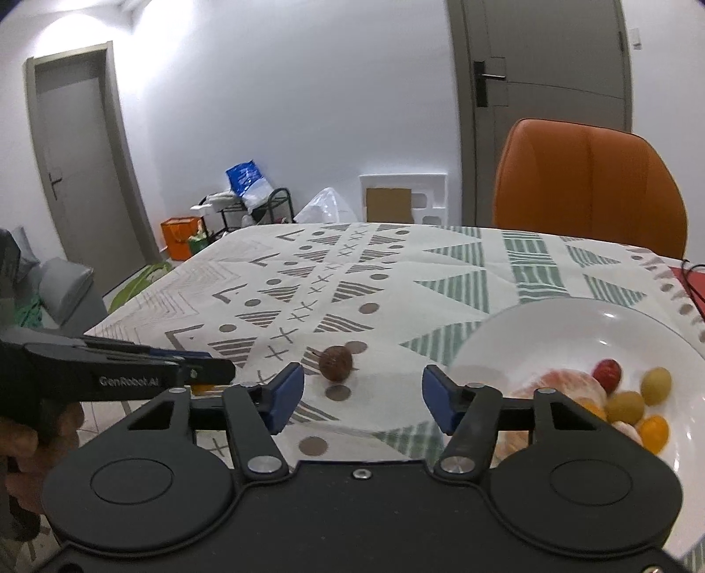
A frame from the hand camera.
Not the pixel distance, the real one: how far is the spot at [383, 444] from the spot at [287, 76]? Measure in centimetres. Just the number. 189.7
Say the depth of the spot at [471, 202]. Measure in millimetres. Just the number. 1573
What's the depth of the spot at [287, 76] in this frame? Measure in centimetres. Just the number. 151.6
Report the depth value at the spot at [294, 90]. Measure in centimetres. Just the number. 155.2
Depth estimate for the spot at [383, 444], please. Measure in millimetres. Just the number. 185
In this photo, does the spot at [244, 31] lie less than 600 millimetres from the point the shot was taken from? No.
